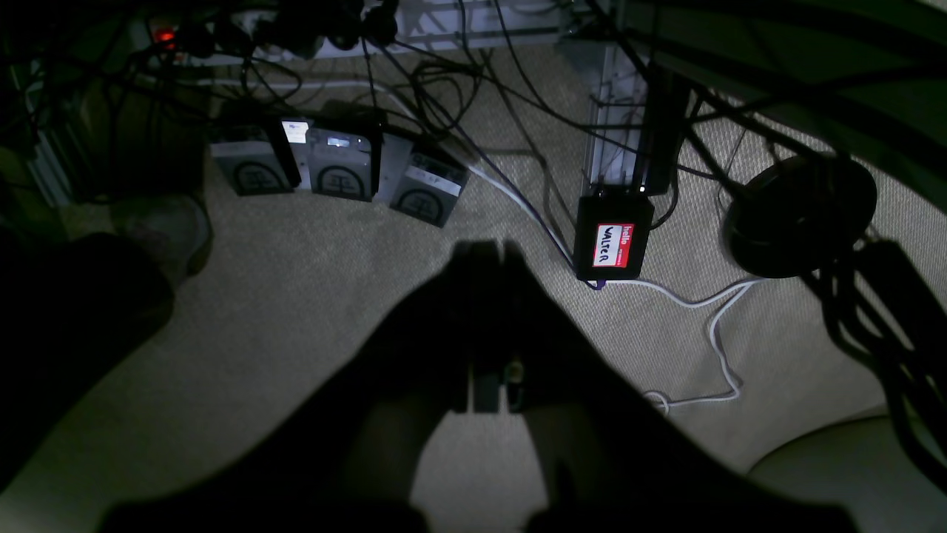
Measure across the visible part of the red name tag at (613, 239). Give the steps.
Physical span ≈ 6.7 cm
Endpoints: (609, 267), (616, 223)
Apparent span = √((616 - 609)² + (267 - 223)²) = 45 px
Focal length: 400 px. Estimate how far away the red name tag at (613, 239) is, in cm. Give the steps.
Distance from the camera = focal length · physical span / apparent span = 400 · 6.7 / 45 = 59.6 cm
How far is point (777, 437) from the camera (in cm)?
98.5
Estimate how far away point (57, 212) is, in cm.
64.2
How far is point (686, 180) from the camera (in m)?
0.630
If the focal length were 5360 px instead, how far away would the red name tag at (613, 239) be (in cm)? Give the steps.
Distance from the camera = focal length · physical span / apparent span = 5360 · 6.7 / 45 = 798.0 cm
